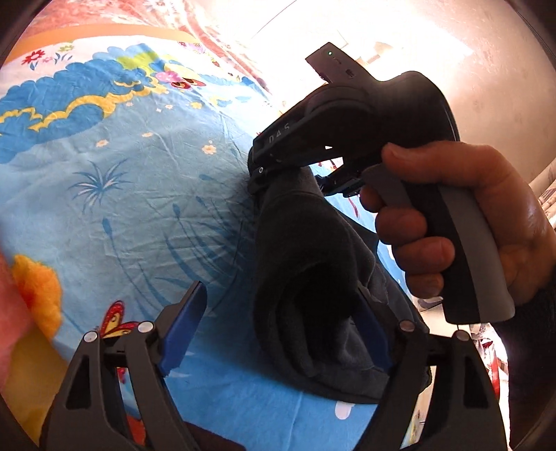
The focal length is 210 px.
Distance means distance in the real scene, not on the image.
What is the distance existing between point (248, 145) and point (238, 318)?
0.235 metres

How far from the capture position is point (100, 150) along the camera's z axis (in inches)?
5.12

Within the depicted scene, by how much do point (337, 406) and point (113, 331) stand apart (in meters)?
0.231

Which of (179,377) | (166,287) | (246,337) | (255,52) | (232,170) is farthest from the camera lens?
(255,52)

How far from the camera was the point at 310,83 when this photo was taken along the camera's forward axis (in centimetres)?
74.6

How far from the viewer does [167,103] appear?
0.732 feet

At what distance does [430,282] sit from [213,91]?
0.422 metres

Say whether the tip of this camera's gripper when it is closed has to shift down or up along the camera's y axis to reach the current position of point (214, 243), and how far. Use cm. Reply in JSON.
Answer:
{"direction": "up", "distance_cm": 2.2}

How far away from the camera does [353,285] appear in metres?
0.109

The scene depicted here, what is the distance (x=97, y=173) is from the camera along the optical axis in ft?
0.400

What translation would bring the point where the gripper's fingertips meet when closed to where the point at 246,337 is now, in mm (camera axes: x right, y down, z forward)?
(-24, 51, 22)

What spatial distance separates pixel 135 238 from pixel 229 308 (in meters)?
0.089

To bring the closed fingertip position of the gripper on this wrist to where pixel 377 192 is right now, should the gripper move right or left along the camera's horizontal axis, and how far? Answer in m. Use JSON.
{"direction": "right", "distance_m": 0.057}

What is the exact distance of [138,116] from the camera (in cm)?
17.8

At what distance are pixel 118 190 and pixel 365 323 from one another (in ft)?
0.611

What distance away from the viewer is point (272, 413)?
0.416 feet

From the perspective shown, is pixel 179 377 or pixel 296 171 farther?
pixel 296 171

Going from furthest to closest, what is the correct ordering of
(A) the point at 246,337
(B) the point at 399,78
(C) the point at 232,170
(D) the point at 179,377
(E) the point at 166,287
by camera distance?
(C) the point at 232,170 → (A) the point at 246,337 → (E) the point at 166,287 → (D) the point at 179,377 → (B) the point at 399,78

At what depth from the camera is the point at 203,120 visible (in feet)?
0.825

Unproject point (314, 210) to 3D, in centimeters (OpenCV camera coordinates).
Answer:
(2.3, -1.1, 13.1)

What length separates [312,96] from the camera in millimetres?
101

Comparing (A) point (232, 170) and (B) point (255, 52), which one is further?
(B) point (255, 52)

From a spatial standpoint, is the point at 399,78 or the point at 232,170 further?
the point at 232,170

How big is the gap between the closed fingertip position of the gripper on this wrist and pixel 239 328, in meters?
0.057

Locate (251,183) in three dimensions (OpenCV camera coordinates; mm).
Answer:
(-24, -44, 204)

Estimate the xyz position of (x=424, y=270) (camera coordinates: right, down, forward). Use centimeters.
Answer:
(7.3, 2.1, 8.7)

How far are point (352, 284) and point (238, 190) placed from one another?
0.537 ft
